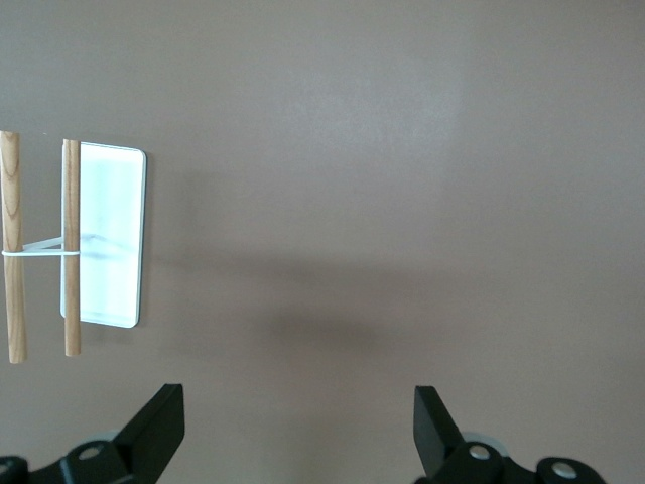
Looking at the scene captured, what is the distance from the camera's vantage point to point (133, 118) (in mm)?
490

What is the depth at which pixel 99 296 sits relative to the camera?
52.6cm

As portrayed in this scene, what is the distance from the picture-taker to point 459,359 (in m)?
0.521

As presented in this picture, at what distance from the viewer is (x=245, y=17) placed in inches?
18.20

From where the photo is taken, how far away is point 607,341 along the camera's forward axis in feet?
1.661

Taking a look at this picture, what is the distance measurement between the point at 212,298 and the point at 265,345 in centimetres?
9.6

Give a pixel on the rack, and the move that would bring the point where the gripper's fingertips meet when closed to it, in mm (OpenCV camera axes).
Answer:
(73,202), offset (-254, -109, 241)

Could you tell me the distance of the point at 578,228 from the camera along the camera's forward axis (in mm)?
483

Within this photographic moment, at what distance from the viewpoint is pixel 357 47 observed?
0.461m

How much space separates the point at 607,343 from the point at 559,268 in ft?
0.400

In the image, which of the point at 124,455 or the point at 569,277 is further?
the point at 569,277

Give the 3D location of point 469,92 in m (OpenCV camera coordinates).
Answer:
(0.171, -0.184, 0.463)

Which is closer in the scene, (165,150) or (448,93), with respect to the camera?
(448,93)

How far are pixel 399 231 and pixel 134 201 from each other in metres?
0.342

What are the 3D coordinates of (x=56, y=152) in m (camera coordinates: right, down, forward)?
(-0.349, -0.122, 0.502)

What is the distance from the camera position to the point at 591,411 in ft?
1.721

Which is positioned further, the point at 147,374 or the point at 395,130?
the point at 147,374

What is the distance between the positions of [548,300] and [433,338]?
0.507 feet
